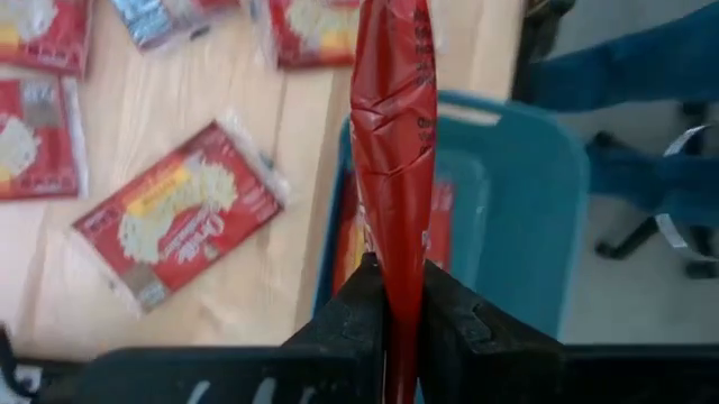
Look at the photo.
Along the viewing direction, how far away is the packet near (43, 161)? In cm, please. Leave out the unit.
31.5

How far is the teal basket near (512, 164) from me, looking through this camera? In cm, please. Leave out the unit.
33.3

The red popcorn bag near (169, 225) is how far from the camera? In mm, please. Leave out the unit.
328

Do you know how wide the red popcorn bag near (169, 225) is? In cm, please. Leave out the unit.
10.1

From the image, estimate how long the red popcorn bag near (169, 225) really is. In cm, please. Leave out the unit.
16.6

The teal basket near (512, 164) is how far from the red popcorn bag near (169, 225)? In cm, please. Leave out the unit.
31.9

